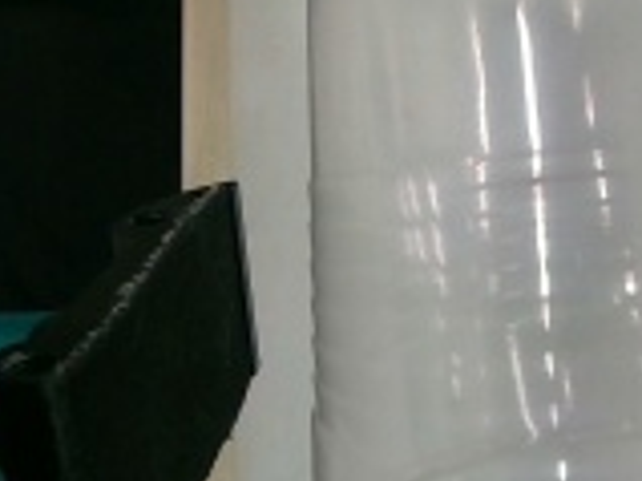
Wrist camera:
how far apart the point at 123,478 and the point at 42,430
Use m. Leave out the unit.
0.010

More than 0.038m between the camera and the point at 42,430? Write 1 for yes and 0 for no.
1

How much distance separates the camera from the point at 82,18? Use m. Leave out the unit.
0.426

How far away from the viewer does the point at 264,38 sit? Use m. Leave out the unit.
0.233

